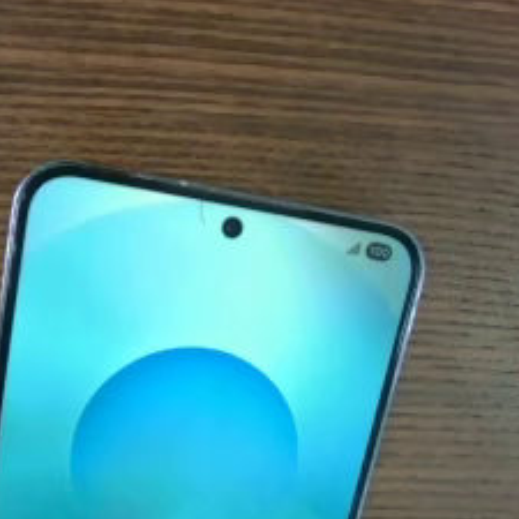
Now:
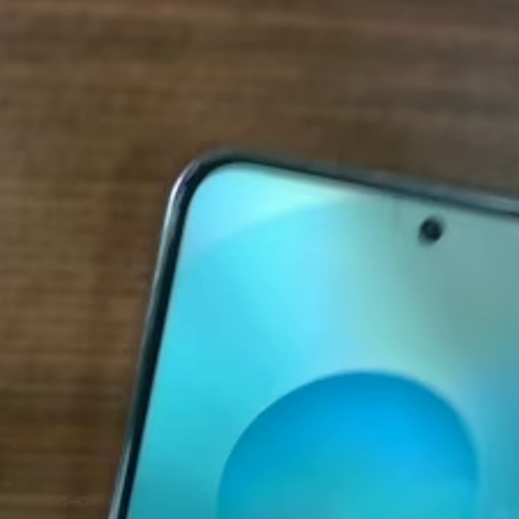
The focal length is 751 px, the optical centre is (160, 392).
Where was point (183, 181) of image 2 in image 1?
[23, 186]
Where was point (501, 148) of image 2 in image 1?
[296, 163]
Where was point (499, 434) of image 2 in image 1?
[310, 401]
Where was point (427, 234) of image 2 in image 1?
[230, 230]
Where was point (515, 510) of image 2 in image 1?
[333, 469]
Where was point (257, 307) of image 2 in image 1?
[92, 292]
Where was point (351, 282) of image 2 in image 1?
[170, 270]
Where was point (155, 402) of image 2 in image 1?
[10, 375]
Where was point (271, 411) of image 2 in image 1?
[110, 382]
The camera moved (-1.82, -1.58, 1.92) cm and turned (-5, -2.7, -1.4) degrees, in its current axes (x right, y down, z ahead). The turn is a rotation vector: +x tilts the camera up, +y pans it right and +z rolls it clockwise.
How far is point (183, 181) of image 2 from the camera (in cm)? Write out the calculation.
Same point in image 1: (23, 186)
Lens distortion: small
Corrected for the turn = (23, 186) rotated by (5, 2.7, 1.4) degrees = (62, 112)
Parallax in x = 62 - 183 = -121 px
Pixels from centre = 62 - 160 = -98 px
Depth = (focal length * move right - pixels from centre * move ahead) / parallax = (751 * (-1.82) - (-98) * 1.92) / (-121) = (-1366.82 - (-188.16)) / (-121) = -1178.66 / (-121) = 9.7 cm
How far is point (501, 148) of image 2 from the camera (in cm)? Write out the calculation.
Same point in image 1: (296, 163)
Lens distortion: small
Corrected for the turn = (296, 163) rotated by (5, 2.7, 1.4) degrees = (344, 90)
Parallax in x = 344 - 501 = -157 px
Pixels from centre = 344 - 160 = 184 px
Depth = (focal length * move right - pixels from centre * move ahead) / parallax = (751 * (-1.82) - 184 * 1.92) / (-157) = (-1366.82 - 353.28) / (-157) = -1720.1 / (-157) = 11.0 cm
